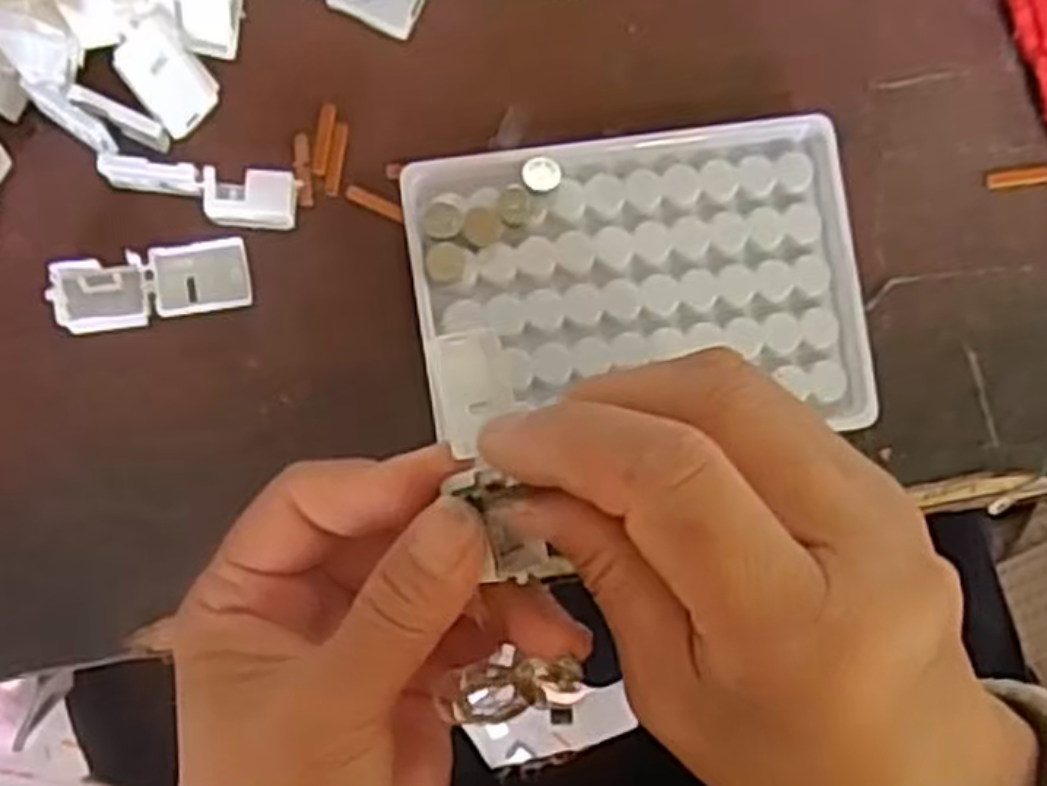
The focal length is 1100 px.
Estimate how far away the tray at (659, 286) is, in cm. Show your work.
Opposite edges: (419, 322), (859, 271)
Physical span: about 13.2 cm
Span in pixels = sqrt((859 - 419)^2 + (322 - 271)^2) = 443 px
Depth = focal length * physical span / span in pixels = 1100 * 13.2 / 443 = 32.8 cm
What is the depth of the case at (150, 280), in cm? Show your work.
Opposite edges: (46, 301), (251, 270)
Physical span: about 6.0 cm
Span in pixels = sqrt((251 - 46)^2 + (301 - 270)^2) = 207 px
Depth = focal length * physical span / span in pixels = 1100 * 6.0 / 207 = 31.9 cm
